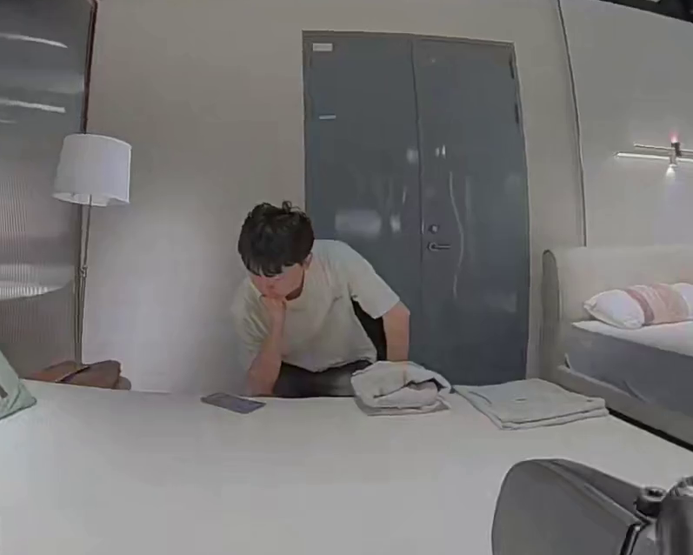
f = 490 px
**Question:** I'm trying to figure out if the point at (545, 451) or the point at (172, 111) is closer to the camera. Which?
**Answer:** The point at (545, 451)

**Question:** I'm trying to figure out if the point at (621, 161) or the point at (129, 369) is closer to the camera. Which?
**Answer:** The point at (129, 369)

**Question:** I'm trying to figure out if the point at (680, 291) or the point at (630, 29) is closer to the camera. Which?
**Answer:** The point at (680, 291)

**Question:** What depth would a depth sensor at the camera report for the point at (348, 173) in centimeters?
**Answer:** 290 centimeters

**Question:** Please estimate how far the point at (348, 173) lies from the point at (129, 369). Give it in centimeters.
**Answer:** 174 centimeters

